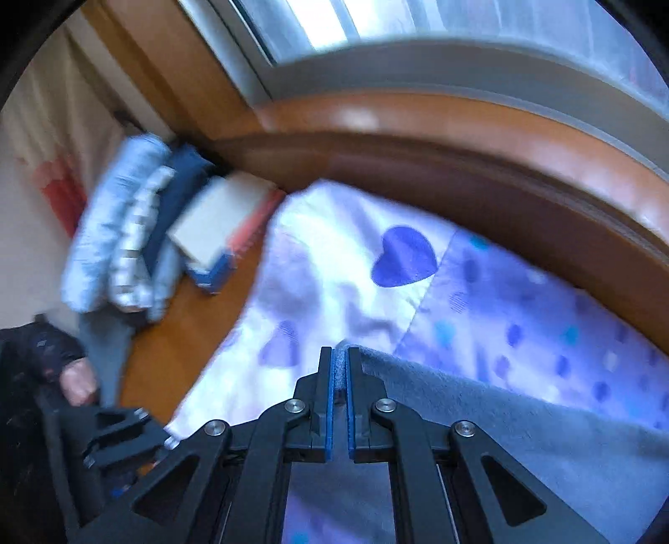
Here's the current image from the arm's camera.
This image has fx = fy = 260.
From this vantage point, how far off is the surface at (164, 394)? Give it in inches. 9.8 in
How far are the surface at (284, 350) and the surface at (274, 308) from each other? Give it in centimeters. 3.9 cm
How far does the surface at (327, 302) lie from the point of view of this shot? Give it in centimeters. 18.3 cm
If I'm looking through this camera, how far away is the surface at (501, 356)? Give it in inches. 5.1 in
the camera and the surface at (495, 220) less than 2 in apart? no
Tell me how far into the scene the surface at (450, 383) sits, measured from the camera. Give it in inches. 4.7 in
